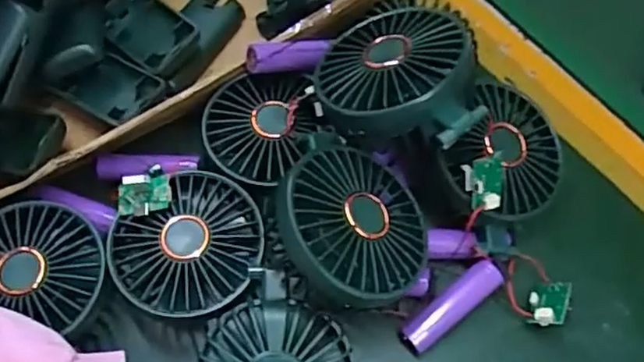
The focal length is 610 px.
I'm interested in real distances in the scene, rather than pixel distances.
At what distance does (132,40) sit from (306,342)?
0.258 m

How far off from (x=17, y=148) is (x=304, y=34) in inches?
8.23

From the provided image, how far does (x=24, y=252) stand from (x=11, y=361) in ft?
0.254

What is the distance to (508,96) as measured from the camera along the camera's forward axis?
381 millimetres

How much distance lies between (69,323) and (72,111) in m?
0.156

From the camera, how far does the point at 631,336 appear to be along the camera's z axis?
1.179 feet

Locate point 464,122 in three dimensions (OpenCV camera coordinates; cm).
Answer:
(7.2, -3.0, 30.8)

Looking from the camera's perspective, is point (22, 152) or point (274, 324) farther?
point (22, 152)

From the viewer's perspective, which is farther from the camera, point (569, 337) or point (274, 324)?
point (569, 337)

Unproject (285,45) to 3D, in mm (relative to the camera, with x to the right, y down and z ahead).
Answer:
(-23, -85, 385)

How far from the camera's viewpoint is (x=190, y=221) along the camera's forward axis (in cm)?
34.7

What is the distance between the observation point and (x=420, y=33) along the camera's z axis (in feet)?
1.115

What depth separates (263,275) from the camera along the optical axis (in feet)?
1.095

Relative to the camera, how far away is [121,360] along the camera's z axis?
1.073 feet

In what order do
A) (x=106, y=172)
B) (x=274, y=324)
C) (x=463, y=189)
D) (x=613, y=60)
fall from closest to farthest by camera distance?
(x=274, y=324) < (x=463, y=189) < (x=106, y=172) < (x=613, y=60)

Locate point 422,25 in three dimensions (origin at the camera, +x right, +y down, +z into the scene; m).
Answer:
(0.056, -0.088, 0.344)

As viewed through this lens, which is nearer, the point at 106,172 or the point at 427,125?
the point at 427,125

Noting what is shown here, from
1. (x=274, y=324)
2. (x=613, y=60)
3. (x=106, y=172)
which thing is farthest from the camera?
(x=613, y=60)

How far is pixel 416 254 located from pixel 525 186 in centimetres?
8.9

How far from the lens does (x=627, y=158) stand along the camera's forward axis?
0.421 m

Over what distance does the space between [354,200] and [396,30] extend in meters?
0.102

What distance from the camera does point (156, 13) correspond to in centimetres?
43.3

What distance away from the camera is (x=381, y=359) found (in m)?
0.354
